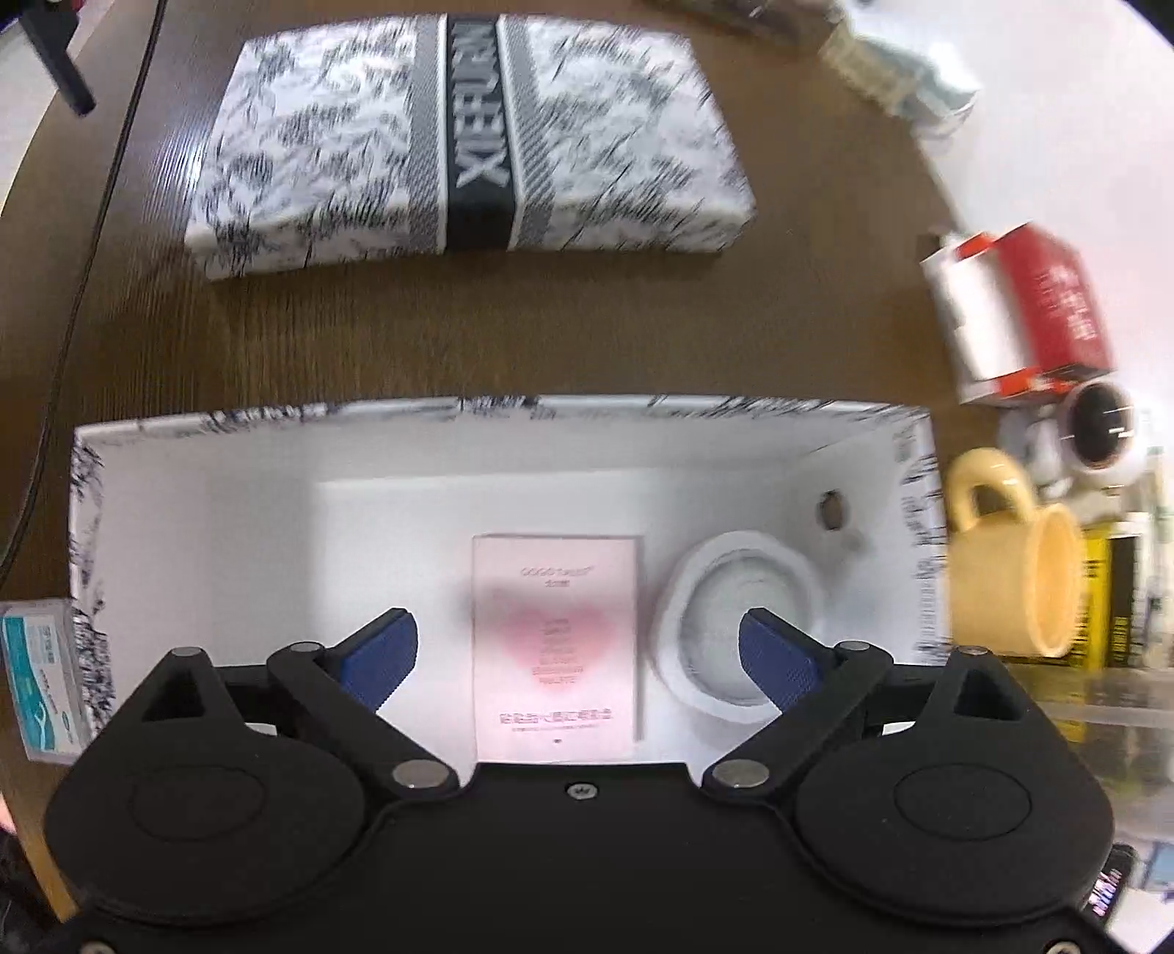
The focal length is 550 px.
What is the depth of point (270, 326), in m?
0.22
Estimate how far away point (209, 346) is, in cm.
20.8
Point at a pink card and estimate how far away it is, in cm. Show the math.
Location: (556, 639)
Edges: (472, 648), (638, 649)
Size in pixels = √((638 - 472)² + (649 - 648)²) = 166 px
Real size ≈ 7.1 cm
Depth = focal length × real size / size in pixels = 550 × 7.1 / 166 = 23.5 cm
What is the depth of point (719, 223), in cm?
25.1
